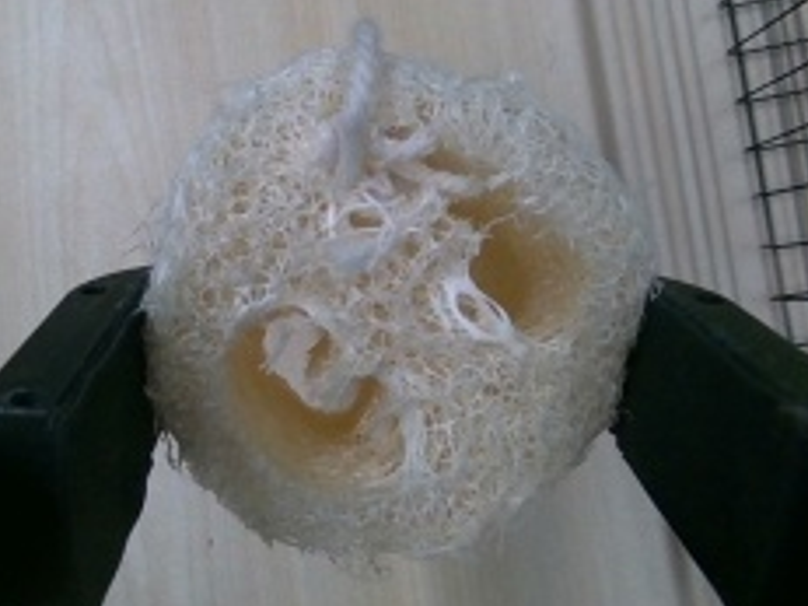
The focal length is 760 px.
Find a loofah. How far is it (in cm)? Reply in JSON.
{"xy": [393, 299], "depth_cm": 7.6}
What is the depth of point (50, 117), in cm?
21.5
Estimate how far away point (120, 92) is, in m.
0.214
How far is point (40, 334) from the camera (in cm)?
8.1
